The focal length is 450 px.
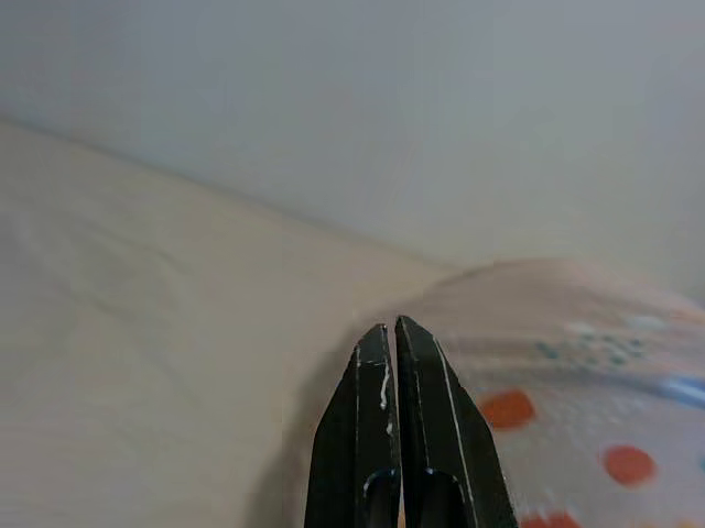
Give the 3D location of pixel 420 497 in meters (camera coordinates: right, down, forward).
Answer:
(0.010, 0.038, 0.072)

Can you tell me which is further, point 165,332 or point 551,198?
point 551,198

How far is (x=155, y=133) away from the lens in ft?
2.65

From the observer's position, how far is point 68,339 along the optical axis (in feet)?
1.41

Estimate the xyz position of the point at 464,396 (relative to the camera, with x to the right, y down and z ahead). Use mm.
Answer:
(20, 25, 83)

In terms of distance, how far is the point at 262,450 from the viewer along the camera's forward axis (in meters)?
0.40

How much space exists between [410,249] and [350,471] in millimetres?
852

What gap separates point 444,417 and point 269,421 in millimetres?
391

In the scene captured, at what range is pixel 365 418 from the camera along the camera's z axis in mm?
78

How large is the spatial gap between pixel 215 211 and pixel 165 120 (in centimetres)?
19.7

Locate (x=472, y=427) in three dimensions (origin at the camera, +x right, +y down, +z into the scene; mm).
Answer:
(20, 28, 77)

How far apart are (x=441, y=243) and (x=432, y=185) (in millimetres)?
128

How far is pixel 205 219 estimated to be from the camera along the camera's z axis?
74.6 centimetres

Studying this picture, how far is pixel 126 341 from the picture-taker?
0.45 m

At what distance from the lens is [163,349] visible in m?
0.46

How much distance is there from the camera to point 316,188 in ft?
2.77

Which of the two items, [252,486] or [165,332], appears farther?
[165,332]

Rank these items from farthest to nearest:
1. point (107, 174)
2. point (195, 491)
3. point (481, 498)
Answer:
point (107, 174)
point (195, 491)
point (481, 498)

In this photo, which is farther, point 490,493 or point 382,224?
point 382,224

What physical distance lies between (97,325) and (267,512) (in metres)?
0.26

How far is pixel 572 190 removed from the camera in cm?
86.4

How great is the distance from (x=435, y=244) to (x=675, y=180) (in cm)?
47.3

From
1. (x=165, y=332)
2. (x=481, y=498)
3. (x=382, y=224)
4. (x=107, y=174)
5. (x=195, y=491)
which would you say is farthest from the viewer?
(x=382, y=224)
